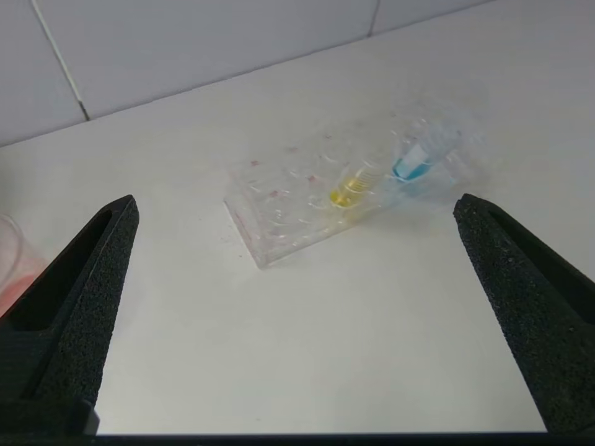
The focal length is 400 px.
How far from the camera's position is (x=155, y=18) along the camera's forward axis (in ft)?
1.31

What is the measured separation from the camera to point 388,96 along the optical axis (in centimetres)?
52.4

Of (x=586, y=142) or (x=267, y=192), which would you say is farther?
(x=586, y=142)

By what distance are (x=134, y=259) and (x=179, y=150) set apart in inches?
5.54

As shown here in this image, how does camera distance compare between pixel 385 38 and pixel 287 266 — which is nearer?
pixel 287 266

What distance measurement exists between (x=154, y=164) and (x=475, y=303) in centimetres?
35.7

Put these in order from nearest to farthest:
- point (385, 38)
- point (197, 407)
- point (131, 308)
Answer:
point (197, 407)
point (131, 308)
point (385, 38)

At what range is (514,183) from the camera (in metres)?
0.47

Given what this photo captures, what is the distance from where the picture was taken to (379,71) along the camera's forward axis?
0.55 meters

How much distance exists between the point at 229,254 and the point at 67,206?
0.18m

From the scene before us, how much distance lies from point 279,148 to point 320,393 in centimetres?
26.4

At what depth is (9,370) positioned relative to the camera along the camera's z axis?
6.1 centimetres

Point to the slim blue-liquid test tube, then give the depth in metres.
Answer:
[411,166], 0.387 metres

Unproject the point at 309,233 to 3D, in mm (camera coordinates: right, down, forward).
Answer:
(11, 10, 387)

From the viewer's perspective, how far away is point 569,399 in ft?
0.26

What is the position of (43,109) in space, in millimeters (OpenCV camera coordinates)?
(-280, -125, 415)

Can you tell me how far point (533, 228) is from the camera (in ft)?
1.43

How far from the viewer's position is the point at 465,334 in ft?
1.21
